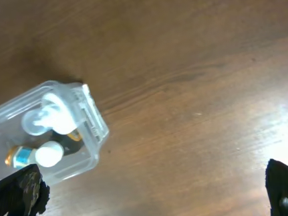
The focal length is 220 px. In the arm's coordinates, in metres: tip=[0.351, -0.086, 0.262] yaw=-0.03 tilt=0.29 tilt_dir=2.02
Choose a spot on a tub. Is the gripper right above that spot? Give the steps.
Tub: pixel (94, 120)
Spot straight below the gripper: (167, 89)
Offset right in the picture ≈ -0.113 m
Offset up in the picture ≈ -0.046 m
Picture right, in the arm's axes = (cos(yaw), sin(yaw)) = (cos(-0.03), sin(-0.03)) = (1.000, -0.030)
Picture up, in the arm's axes = (-sin(yaw), cos(yaw)) = (0.030, 1.000)
Move = offset right · picture right + offset up · picture up = -0.113 · (1.000, -0.030) + (-0.046) · (0.030, 1.000) = (-0.114, -0.043) m
New position = tip + move = (0.351, -0.086) + (-0.114, -0.043) = (0.237, -0.129) m
Length of the move = √((-0.114)² + (-0.043)²) = 0.122 m
Lined up (within 0.02 m)? 0.122 ≥ 0.02, so no
